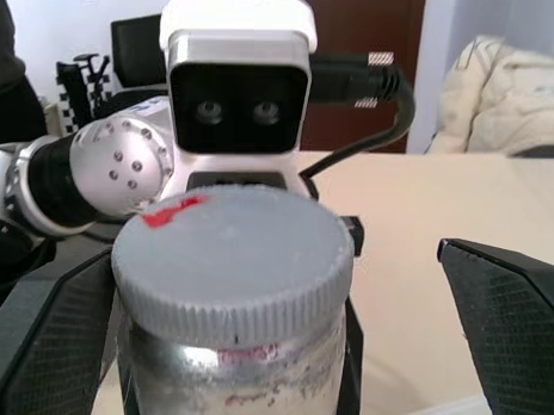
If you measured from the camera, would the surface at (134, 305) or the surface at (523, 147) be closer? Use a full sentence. In the comparison between the surface at (134, 305) and the surface at (523, 147), the closer to the camera is the surface at (134, 305).
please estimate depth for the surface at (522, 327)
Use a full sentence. In this image, the depth of the surface at (522, 327) is roughly 7.5 cm.
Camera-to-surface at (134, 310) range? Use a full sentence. Looking through the camera, the surface at (134, 310) is about 7.9 cm away.
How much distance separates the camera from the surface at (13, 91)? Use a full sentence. Relative to the camera, the surface at (13, 91) sits at a depth of 91.3 cm.
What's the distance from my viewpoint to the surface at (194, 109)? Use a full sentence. In this image, the depth of the surface at (194, 109) is roughly 14.6 cm.
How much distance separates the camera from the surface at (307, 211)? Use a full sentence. The surface at (307, 211) has a depth from the camera of 10.3 cm.
